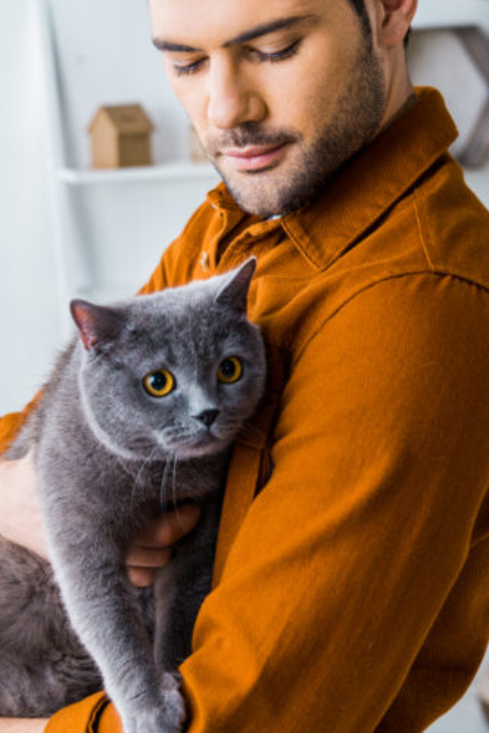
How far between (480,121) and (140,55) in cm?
89

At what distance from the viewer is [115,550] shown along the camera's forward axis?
1.09 m

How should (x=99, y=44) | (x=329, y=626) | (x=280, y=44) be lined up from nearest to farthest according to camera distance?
(x=329, y=626) < (x=280, y=44) < (x=99, y=44)

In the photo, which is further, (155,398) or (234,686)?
(155,398)

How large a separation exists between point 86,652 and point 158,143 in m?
1.92

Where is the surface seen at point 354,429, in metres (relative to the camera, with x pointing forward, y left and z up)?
(0.84, -0.08, -0.05)

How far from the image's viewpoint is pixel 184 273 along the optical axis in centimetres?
142

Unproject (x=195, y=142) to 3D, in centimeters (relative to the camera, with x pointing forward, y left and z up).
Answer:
(280, 12, 55)

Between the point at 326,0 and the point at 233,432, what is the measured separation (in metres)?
0.39

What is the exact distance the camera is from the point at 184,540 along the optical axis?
3.63ft

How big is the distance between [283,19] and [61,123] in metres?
1.98

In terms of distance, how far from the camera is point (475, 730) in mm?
3322

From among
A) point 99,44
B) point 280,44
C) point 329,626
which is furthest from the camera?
point 99,44

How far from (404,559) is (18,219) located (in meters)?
2.23

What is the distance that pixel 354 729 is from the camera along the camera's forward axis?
853mm

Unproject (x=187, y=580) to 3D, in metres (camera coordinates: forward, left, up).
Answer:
(1.07, 0.05, -0.20)

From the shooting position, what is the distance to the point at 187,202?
2986 millimetres

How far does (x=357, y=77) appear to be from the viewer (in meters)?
1.01

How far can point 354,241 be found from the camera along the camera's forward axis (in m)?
1.00

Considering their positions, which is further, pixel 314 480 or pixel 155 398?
pixel 155 398

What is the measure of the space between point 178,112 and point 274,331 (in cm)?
194

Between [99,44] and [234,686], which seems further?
[99,44]

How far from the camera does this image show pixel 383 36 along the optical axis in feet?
3.45
